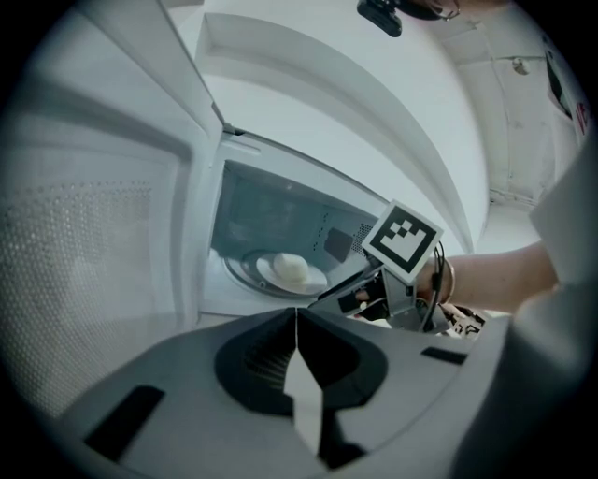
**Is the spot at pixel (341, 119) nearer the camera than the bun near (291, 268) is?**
no

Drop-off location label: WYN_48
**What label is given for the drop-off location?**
The drop-off location label is WYN_48.

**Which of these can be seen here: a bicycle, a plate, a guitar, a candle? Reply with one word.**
Plate

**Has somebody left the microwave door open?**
Yes, the microwave door is standing open.

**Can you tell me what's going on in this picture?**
A fisheye view from a hand-held gripper looks toward a white appliance with a pale, rounded item on a plate inside, while a person's arm reaches in from the right with another device bearing a black-and-white square marker.

